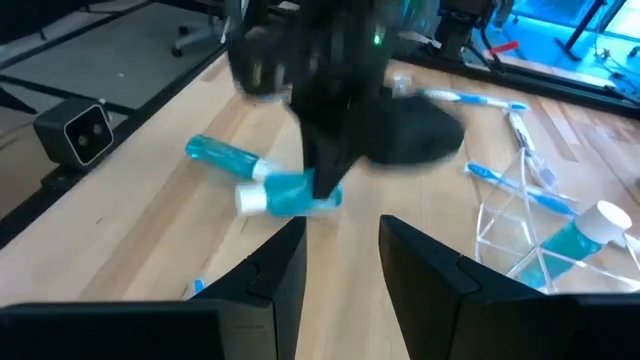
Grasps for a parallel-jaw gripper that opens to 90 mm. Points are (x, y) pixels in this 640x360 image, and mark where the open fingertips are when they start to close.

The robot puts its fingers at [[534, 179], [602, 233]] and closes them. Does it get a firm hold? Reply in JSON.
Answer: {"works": false, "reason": "slips"}

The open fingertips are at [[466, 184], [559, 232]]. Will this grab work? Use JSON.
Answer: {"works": false, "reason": "finger_hits_object"}

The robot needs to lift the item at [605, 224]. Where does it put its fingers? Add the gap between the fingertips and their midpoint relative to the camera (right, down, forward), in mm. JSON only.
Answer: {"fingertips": [[543, 219], [608, 276]], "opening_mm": 48, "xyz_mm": [172, 46, 217]}

